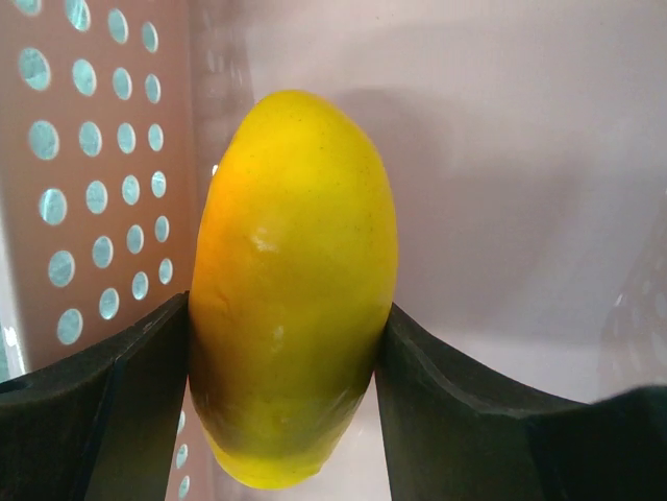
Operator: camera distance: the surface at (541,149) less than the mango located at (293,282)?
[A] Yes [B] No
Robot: B
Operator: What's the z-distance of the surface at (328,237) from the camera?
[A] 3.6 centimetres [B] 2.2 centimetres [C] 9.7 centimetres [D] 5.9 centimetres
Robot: C
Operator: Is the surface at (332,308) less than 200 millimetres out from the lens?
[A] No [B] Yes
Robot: B
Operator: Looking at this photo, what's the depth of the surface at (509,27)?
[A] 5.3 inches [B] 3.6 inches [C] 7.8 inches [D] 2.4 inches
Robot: A
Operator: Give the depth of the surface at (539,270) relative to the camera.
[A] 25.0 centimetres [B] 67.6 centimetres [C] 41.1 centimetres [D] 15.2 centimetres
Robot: D
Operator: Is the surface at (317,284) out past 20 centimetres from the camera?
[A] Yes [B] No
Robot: B
